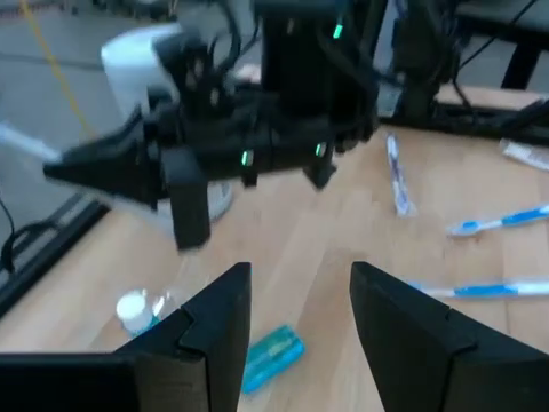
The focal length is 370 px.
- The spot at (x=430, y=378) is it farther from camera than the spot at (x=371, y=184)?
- no
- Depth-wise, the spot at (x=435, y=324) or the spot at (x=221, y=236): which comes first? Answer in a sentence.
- The spot at (x=435, y=324) is in front.
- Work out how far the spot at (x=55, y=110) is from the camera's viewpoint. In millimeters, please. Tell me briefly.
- Estimated at 2618 mm.
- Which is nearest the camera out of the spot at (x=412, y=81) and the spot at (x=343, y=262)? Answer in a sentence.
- The spot at (x=343, y=262) is closer to the camera.
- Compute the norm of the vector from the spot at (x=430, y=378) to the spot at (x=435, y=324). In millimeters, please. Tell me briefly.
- Close to 9 mm.
